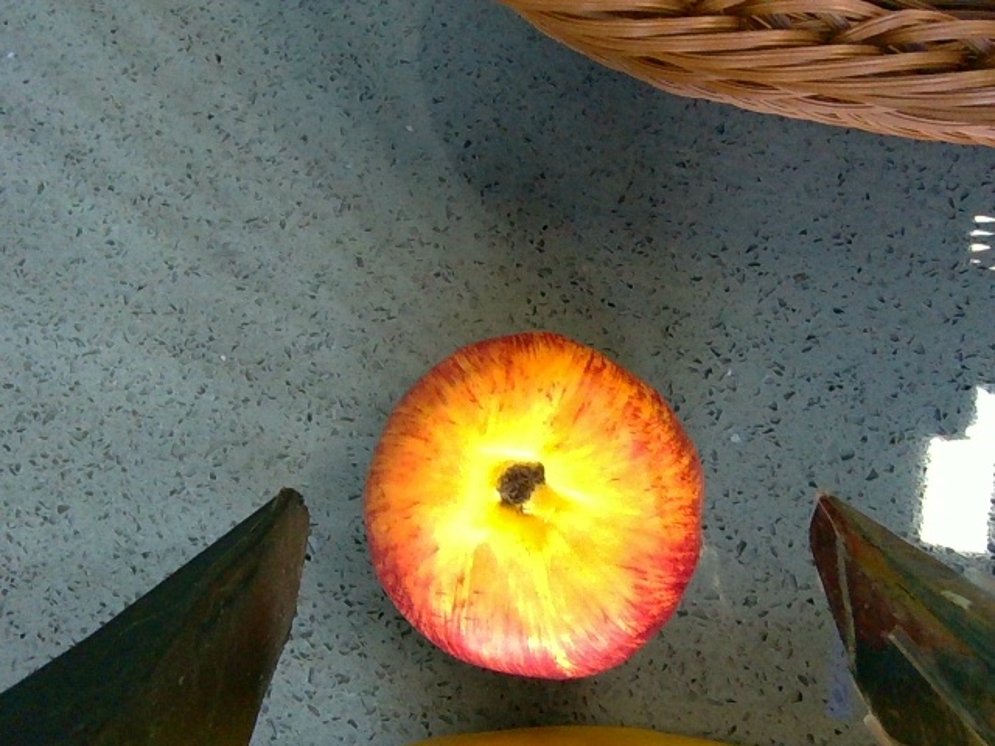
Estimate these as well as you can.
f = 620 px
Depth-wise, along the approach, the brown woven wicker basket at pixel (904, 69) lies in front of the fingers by 5.2cm.
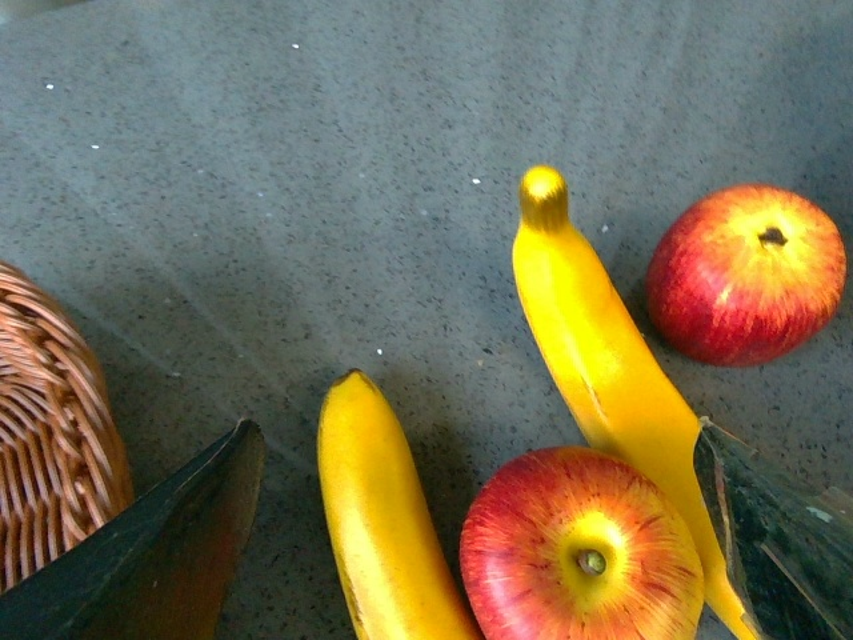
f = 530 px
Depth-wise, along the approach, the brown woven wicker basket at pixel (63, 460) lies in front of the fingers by 4.5cm.
